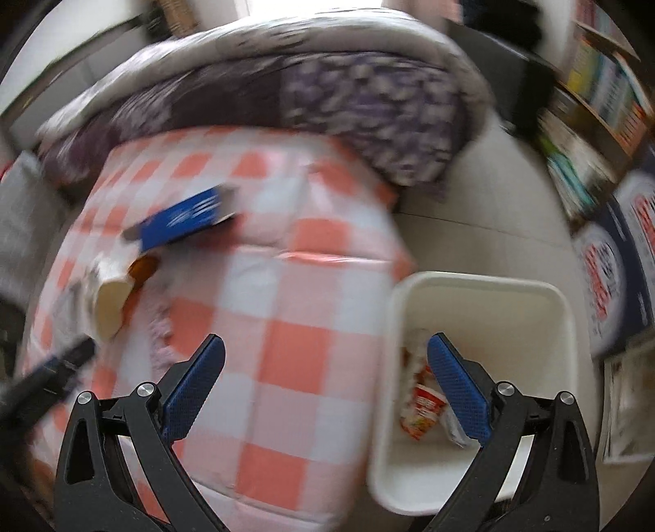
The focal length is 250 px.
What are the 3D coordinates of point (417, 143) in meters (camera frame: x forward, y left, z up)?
(0.325, -0.133, 0.184)

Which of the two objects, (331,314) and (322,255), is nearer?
(331,314)

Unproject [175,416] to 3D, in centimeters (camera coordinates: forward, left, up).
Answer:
(6.1, 5.0, -4.8)

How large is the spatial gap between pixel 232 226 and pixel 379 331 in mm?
187

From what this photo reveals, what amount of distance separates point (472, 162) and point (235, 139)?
0.71 meters

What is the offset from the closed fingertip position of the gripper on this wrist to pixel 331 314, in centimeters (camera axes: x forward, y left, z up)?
(8.3, -0.2, -0.3)

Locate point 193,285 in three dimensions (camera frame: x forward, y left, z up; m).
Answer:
(0.236, 0.140, -0.018)

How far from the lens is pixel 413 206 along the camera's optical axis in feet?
1.94

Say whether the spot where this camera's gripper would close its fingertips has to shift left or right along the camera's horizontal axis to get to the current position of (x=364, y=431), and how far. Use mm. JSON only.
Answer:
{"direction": "right", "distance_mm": 29}

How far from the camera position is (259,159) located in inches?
12.55

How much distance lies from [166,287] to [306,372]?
17.9 cm

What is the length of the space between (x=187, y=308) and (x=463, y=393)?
0.24 m

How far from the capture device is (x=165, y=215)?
219mm

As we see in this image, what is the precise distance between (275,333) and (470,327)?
21.7cm

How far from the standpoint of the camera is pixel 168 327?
0.22 meters

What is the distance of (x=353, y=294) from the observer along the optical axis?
8.65 inches

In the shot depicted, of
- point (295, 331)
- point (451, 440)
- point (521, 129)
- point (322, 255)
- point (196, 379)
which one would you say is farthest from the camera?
point (521, 129)

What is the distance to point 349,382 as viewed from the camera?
18.6cm

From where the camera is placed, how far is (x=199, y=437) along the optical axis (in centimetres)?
16.6

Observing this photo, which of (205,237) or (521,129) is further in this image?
(521,129)

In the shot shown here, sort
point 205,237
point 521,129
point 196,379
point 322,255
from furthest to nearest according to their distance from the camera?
point 521,129, point 205,237, point 322,255, point 196,379

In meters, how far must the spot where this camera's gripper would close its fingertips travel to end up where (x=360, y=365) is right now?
0.08

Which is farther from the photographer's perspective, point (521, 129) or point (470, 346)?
point (521, 129)

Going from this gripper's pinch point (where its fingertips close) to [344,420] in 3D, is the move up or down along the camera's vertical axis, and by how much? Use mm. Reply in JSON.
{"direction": "down", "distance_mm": 84}

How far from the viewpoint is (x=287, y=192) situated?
0.931ft

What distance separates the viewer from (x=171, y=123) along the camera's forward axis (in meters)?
0.39

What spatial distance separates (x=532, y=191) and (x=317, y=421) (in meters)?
0.90
